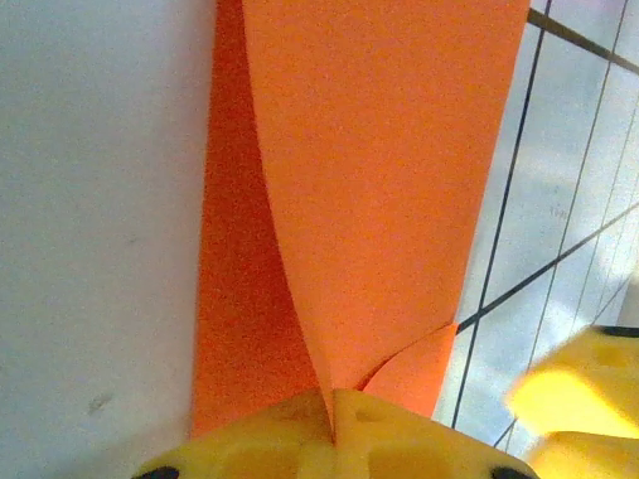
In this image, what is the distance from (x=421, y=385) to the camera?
0.149 meters

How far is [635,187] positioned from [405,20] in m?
0.392

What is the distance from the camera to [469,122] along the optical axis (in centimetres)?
12.7

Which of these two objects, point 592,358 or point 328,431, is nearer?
point 328,431

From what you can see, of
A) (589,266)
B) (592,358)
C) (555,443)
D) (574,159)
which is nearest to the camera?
(555,443)

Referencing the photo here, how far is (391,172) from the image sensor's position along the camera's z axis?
4.14 inches

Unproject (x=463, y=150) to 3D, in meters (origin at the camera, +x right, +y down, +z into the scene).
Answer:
(0.037, -0.023, 0.128)

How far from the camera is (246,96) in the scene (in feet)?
0.233

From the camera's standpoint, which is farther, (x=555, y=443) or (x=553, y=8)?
(x=553, y=8)

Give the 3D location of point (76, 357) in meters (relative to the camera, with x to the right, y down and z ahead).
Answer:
(-0.031, 0.015, 0.064)

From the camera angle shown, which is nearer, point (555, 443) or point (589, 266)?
point (555, 443)

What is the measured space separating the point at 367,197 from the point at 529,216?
12.0 cm

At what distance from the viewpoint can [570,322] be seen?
1.112 feet

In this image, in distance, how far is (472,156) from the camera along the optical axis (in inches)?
5.25

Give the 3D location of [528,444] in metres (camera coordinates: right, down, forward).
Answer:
(0.143, 0.140, 0.339)

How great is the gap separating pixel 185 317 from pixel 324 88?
4.3 centimetres

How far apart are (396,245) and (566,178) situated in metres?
0.148

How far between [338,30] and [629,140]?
0.314 m

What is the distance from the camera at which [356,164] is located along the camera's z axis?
95 mm

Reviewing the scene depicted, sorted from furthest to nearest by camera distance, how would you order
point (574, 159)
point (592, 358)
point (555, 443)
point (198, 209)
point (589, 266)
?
point (589, 266), point (574, 159), point (592, 358), point (555, 443), point (198, 209)

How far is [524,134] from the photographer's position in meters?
0.166

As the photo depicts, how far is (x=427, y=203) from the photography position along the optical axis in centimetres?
12.2
